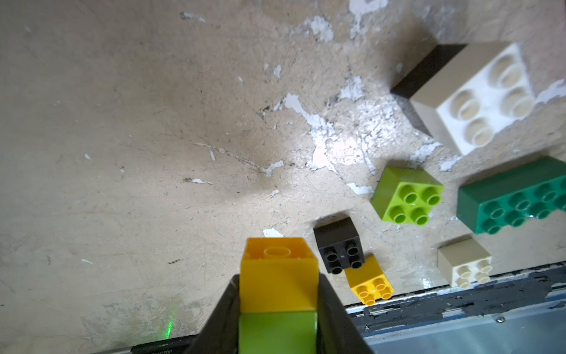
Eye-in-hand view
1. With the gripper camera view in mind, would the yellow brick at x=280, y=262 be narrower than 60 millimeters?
Yes
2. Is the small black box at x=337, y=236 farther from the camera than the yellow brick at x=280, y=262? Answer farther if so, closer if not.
farther
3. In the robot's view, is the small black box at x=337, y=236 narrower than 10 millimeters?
No
